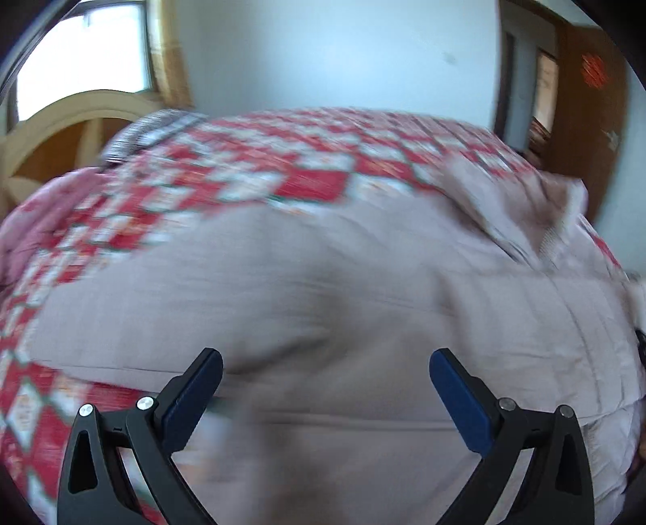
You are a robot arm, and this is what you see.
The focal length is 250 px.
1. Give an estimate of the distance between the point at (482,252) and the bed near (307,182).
9.5 inches
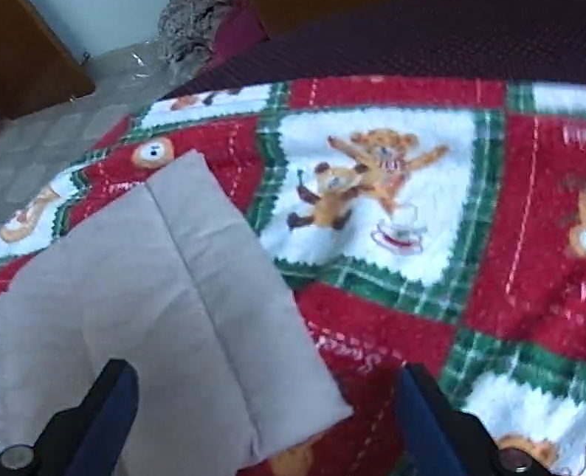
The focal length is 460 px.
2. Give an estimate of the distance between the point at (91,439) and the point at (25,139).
87.1 inches
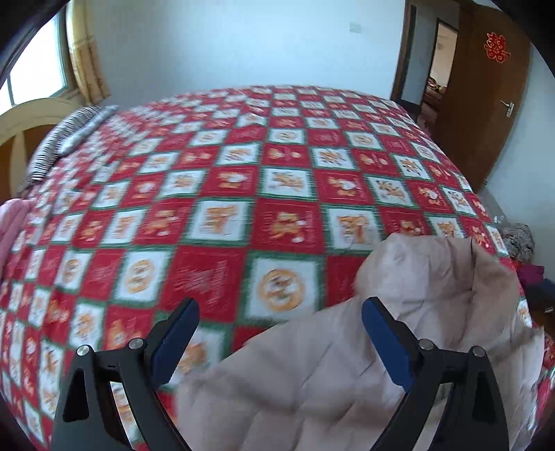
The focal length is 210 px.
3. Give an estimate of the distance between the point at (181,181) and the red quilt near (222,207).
4.8 inches
